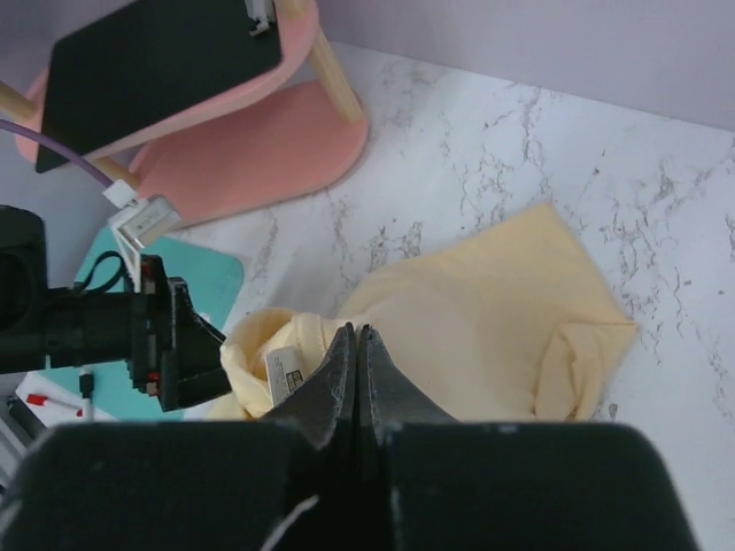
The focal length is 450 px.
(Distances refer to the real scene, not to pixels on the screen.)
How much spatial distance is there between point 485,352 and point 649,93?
327 mm

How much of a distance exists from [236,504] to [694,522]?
0.48 metres

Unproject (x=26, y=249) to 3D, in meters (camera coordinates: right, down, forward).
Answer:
(-0.218, -0.017, 0.286)

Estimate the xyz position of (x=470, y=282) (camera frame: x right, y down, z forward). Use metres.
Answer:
(0.113, 0.007, 0.483)

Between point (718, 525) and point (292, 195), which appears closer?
point (718, 525)

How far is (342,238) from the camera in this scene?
56.7 cm

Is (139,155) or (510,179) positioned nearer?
(510,179)

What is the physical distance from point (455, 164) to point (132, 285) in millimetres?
384

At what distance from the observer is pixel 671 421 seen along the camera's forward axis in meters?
0.39

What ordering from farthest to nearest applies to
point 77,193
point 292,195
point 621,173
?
point 77,193 → point 292,195 → point 621,173

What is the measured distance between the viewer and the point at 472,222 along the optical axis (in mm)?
519

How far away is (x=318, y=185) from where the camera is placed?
0.59 meters

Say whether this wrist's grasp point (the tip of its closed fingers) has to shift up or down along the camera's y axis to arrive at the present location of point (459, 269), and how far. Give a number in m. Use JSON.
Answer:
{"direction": "up", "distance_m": 0.029}

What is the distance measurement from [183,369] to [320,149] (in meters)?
0.36

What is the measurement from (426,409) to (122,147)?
50.8 centimetres

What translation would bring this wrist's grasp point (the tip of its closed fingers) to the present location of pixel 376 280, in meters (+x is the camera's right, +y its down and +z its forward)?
(0.014, -0.016, 0.361)

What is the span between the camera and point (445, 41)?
22.23 inches

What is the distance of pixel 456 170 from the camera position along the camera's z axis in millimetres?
548

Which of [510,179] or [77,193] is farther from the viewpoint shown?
[77,193]

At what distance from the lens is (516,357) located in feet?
1.45

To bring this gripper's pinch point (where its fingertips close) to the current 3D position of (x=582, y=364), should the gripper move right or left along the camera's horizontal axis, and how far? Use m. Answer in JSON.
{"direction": "right", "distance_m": 0.205}

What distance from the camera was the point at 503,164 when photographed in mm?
531

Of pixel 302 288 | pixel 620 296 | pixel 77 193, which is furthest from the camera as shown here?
pixel 77 193

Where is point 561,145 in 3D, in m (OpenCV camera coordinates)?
(0.226, -0.152, 0.516)

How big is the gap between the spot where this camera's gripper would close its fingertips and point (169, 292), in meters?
0.23

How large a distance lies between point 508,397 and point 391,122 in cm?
38.3

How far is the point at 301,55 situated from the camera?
432 mm
